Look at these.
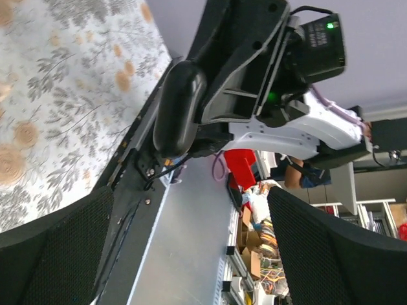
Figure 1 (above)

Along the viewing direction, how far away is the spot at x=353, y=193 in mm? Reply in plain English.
Around 994 mm.
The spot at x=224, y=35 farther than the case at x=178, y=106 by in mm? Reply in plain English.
About 70 mm.
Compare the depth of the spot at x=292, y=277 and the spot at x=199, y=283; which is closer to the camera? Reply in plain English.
The spot at x=292, y=277 is nearer the lens.
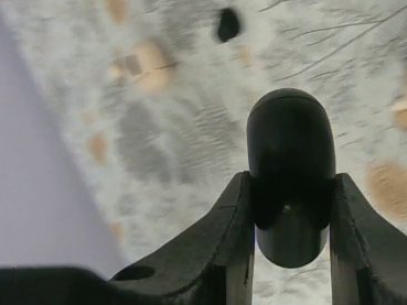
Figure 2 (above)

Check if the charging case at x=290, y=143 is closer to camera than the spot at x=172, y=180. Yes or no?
Yes.
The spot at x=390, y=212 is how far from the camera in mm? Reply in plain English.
I'd say 283 mm.
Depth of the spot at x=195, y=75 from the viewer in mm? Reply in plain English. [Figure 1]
173 mm or so.
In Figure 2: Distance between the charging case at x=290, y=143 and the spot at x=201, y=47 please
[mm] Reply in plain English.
About 273 mm.
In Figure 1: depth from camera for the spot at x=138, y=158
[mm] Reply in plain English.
About 486 mm from the camera.
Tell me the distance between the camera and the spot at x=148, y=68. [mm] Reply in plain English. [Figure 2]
That's 421 mm.
